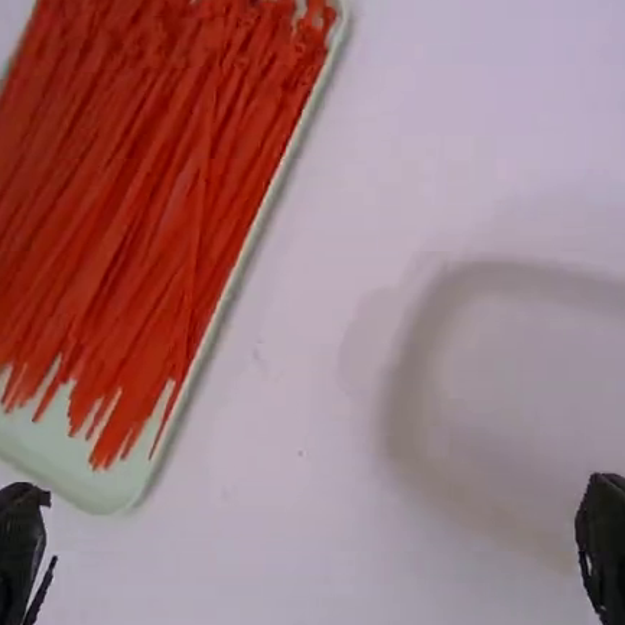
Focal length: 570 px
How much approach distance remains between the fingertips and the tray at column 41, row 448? I'd say 22.2 centimeters.
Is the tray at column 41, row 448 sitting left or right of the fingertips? Left for the tray at column 41, row 448.
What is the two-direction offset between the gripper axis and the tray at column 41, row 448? Move the gripper 18.0 centimeters to the left and 17.5 centimeters down.
